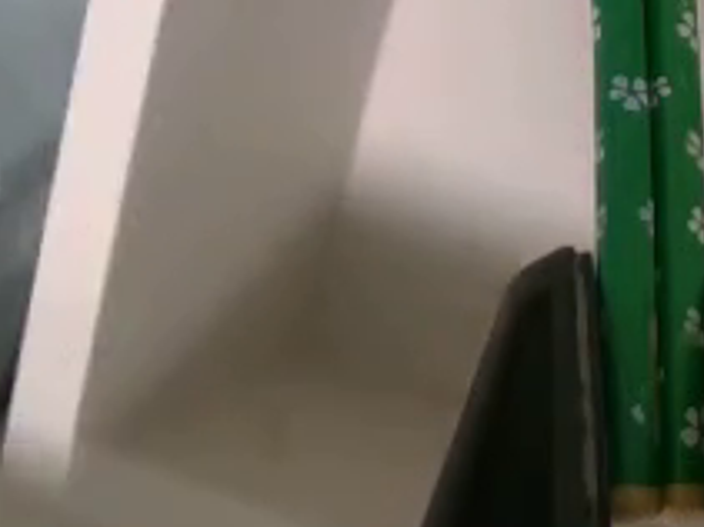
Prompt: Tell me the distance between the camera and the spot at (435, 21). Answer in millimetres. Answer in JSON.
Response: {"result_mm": 379}

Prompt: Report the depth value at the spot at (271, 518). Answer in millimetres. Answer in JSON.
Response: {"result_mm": 304}

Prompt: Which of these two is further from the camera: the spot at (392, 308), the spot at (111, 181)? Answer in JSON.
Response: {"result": "spot at (392, 308)"}

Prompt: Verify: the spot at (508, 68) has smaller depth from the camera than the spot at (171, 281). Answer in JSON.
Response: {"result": false}

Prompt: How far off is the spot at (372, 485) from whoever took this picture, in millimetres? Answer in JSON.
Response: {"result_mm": 329}

